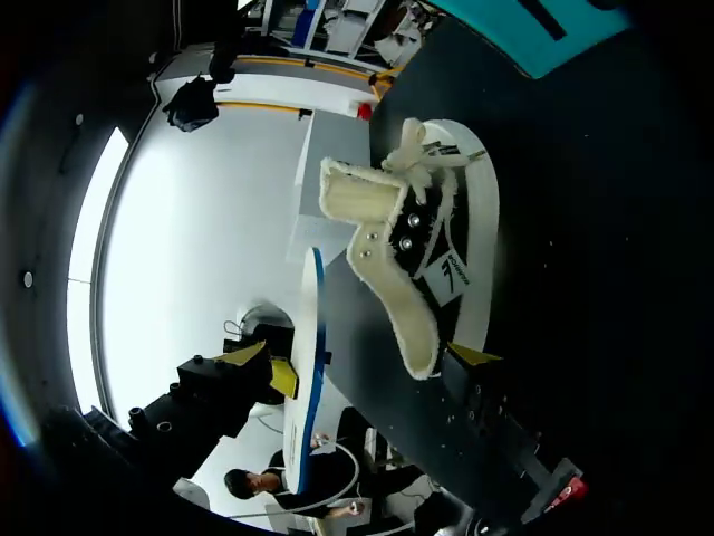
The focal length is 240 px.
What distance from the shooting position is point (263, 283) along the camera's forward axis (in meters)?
1.58

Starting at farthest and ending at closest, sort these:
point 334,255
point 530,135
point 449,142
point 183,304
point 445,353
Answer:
point 183,304, point 334,255, point 449,142, point 530,135, point 445,353

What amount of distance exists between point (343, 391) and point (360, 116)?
2.16 m

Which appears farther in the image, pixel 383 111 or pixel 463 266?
pixel 383 111

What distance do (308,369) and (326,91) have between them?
7.599ft

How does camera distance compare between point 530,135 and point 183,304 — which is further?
point 183,304

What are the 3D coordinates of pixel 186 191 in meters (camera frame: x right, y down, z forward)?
(-1.340, -0.576, 1.440)

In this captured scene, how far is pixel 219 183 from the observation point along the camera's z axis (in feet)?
5.04

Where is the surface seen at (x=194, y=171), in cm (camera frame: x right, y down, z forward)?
(-131.6, -75.6, 147.3)

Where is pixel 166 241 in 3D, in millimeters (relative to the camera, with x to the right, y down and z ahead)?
(-1439, -173, 1353)

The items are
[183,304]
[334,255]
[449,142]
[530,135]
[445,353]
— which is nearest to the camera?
[445,353]

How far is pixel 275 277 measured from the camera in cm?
161.0

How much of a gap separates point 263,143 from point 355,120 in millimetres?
1566

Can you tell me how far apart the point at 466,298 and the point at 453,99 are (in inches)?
9.58

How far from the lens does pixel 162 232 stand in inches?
52.87

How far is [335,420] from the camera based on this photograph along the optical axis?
1593 millimetres

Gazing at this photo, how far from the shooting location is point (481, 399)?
0.06 meters

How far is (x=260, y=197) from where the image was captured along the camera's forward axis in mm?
1636

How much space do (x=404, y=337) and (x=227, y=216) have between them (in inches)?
67.52

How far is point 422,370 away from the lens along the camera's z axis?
189 mm

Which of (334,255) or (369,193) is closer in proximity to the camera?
(369,193)

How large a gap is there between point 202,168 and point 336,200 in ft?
6.30

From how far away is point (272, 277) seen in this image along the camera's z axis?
1605 millimetres
